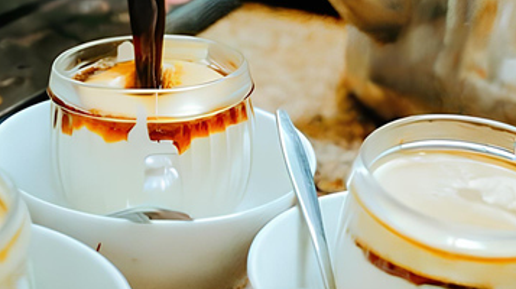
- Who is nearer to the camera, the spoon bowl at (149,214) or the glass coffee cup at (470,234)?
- The glass coffee cup
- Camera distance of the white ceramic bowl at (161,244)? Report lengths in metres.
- ~0.533 m
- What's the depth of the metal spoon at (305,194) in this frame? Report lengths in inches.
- ~21.5 in
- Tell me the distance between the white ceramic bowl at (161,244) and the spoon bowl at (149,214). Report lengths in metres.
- ~0.027 m
